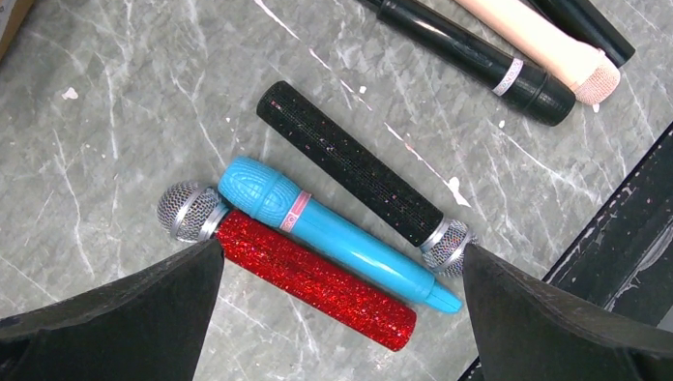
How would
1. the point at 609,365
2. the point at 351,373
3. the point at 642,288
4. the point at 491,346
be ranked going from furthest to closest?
the point at 642,288 > the point at 351,373 > the point at 491,346 > the point at 609,365

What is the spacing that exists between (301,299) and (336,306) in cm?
3.0

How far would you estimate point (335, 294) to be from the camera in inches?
13.56

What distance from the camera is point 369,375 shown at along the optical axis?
14.78 inches

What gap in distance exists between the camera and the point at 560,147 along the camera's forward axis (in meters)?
0.412

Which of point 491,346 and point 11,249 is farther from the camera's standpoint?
point 11,249

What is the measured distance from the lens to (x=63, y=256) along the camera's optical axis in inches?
14.39

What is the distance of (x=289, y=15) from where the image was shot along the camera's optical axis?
0.403 meters

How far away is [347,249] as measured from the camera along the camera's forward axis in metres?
0.354

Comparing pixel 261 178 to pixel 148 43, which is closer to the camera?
pixel 261 178

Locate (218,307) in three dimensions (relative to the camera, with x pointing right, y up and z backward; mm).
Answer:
(-104, -104, -371)

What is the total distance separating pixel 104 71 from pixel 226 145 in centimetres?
12.6

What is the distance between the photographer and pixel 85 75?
383 millimetres

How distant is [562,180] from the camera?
1.340ft

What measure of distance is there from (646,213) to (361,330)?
320 millimetres

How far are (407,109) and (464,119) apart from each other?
5.8 cm

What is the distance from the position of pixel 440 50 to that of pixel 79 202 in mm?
350

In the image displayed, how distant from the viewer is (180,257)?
123mm

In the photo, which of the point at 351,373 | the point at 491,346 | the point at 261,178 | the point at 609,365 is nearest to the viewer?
the point at 609,365

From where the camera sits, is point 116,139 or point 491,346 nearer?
point 491,346

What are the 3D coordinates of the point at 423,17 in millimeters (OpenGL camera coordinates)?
(80, 158, -383)

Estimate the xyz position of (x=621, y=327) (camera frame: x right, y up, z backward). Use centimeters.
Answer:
(5.3, -2.6, -7.4)

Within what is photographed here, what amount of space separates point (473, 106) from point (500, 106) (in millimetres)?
29
